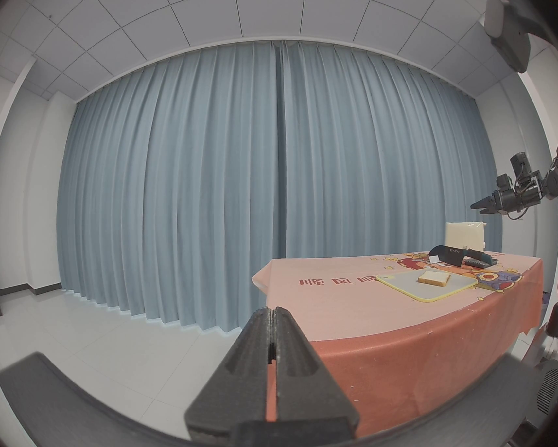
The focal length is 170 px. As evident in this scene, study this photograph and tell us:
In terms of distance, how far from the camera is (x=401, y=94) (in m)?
1.284

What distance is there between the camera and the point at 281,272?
1.780 ft

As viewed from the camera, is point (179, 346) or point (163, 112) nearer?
point (179, 346)

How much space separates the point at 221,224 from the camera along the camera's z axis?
122.4 cm

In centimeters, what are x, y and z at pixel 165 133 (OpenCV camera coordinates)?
(-99.7, -80.2, 121.0)

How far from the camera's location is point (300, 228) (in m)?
1.248

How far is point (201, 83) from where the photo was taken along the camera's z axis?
1247 millimetres

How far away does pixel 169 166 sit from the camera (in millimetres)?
1224

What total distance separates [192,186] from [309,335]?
1.357m

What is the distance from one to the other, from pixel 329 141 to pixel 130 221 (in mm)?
1842

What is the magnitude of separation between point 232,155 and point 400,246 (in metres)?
1.560

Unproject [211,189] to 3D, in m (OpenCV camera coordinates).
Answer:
(-0.530, -0.266, 1.265)

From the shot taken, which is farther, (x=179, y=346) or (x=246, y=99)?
(x=246, y=99)

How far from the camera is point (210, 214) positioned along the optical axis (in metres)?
1.265

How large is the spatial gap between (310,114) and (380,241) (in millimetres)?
1162

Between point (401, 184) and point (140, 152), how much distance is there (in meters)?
2.328

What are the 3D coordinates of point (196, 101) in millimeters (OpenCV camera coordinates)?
(-736, -1122, 1244)

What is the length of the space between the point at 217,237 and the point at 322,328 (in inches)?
45.05

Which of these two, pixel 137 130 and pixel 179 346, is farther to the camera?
pixel 137 130

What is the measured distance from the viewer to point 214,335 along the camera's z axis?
3.830 feet

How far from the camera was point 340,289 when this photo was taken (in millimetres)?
380
